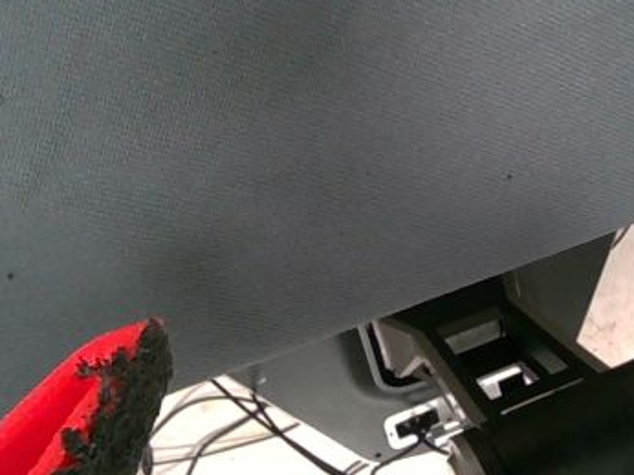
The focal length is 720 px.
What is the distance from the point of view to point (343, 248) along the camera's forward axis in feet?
0.566

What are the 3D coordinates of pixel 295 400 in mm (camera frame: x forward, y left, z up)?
(926, 24, -204)

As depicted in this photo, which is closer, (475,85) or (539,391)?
(475,85)

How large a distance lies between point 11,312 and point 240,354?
0.166ft

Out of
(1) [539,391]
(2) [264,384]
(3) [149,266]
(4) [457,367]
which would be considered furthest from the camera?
(2) [264,384]

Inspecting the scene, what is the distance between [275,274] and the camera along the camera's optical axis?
17.2cm

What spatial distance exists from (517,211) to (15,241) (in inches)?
4.51

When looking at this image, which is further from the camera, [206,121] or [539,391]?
[539,391]

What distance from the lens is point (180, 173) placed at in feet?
0.513

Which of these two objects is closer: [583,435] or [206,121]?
[206,121]

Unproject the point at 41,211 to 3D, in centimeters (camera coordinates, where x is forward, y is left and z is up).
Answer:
(15.5, 5.6, 0.6)

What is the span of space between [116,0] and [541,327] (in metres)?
0.586

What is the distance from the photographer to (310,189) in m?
0.164

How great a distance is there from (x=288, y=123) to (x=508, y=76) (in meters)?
0.052

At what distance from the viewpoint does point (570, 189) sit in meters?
0.178

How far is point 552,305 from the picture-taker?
3.178 feet

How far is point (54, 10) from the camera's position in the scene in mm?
138

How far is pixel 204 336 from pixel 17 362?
4.0 cm

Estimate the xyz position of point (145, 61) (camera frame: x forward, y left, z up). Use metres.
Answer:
(0.145, 0.033, 0.035)

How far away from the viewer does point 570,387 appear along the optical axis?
498 millimetres

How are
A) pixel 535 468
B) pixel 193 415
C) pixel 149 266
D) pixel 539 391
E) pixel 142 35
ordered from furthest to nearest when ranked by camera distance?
pixel 193 415 → pixel 539 391 → pixel 535 468 → pixel 149 266 → pixel 142 35

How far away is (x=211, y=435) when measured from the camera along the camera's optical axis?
131.9 cm

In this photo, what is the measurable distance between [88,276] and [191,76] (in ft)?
0.162
